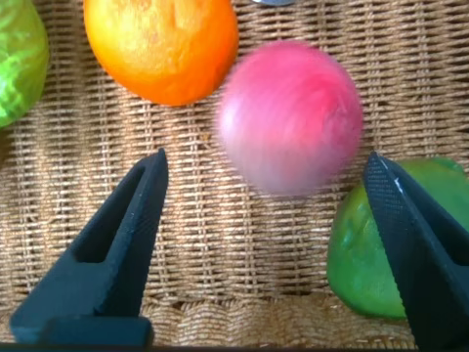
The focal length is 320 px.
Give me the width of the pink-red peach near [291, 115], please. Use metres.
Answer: Just about 0.068 metres.
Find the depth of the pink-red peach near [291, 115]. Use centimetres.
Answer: I'd say 13.5 centimetres.
